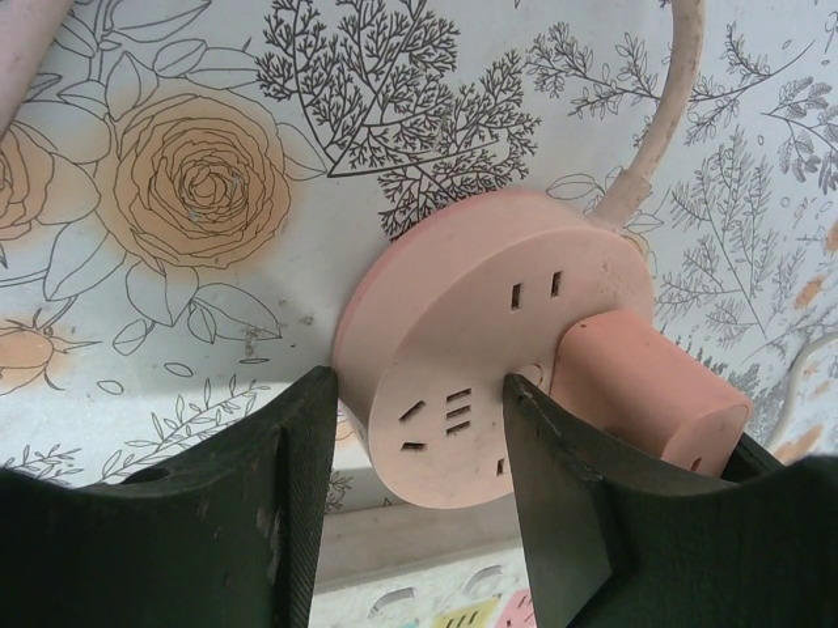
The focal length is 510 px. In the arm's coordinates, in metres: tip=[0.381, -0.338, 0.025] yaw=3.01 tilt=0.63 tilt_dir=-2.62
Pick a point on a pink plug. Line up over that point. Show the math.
Pink plug: pixel (642, 393)
Going straight down, the gripper lands at: (418, 379)
Error right in the image ≈ 0.034 m
Error up in the image ≈ 0.014 m (measured parallel to the ground, though from here the point appears below the landing spot)
Image right, in the arm's axes = (cos(yaw), sin(yaw)) = (cos(3.01), sin(3.01)) = (-0.991, 0.131)
Image up, in the arm's axes = (-sin(yaw), cos(yaw)) = (-0.131, -0.991)
Move = error right * image right + error up * image up = 0.034 * (-0.991, 0.131) + 0.014 * (-0.131, -0.991) = (-0.036, -0.009) m
Target = tip + move = (0.381, -0.338) + (-0.036, -0.009) = (0.345, -0.347) m
Distance to move = sqrt((-0.036)^2 + (-0.009)^2) = 0.037 m
Lined up already (within 0.02 m)? 0.037 >= 0.02, so no
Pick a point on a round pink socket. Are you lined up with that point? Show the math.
Round pink socket: pixel (445, 327)
Going straight down, the gripper lands at: (418, 379)
Error right in the image ≈ 0.000 m
Error up in the image ≈ 0.025 m
Image right, in the arm's axes = (cos(yaw), sin(yaw)) = (cos(3.01), sin(3.01)) = (-0.991, 0.131)
Image up, in the arm's axes = (-sin(yaw), cos(yaw)) = (-0.131, -0.991)
Move = error right * image right + error up * image up = 0.000 * (-0.991, 0.131) + 0.025 * (-0.131, -0.991) = (-0.003, -0.025) m
Target = tip + move = (0.381, -0.338) + (-0.003, -0.025) = (0.378, -0.363) m
Distance to move = sqrt((-0.003)^2 + (-0.025)^2) = 0.025 m
Lined up (within 0.02 m)? 0.025 >= 0.02, so no
